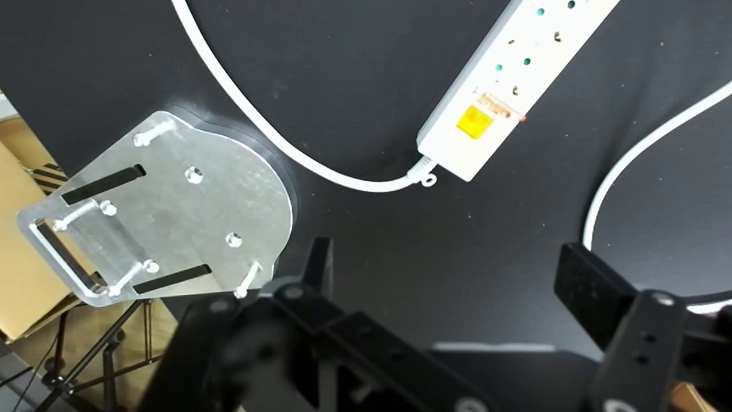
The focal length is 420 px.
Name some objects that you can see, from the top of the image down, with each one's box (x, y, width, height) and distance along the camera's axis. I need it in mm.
white power strip: [417, 0, 202, 181]; 284 mm
silver metal plate: [18, 112, 275, 194]; 379 mm
cardboard box: [0, 118, 78, 225]; 995 mm

